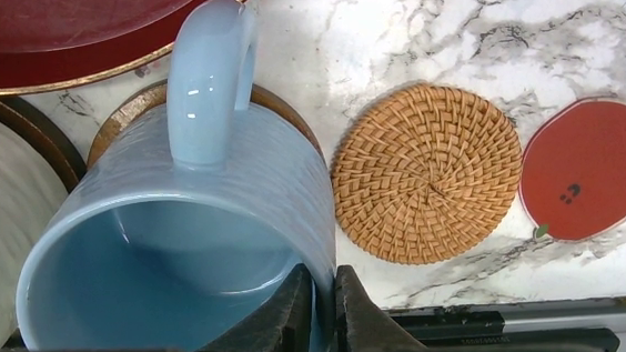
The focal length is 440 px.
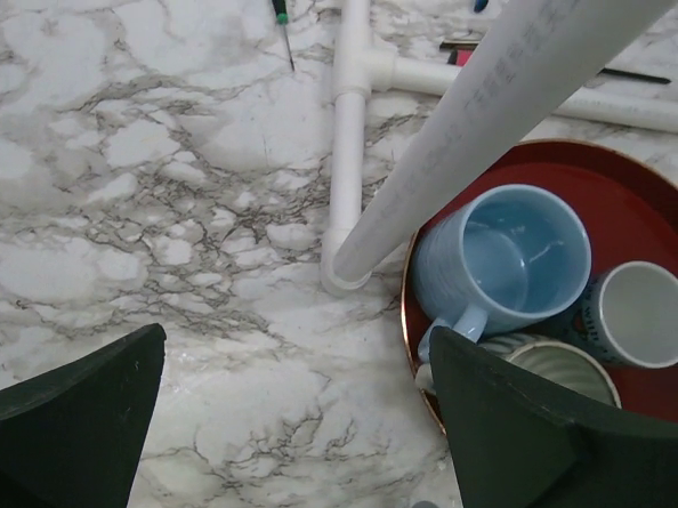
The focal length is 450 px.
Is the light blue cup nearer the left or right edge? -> right
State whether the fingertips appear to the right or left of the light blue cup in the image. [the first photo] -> right
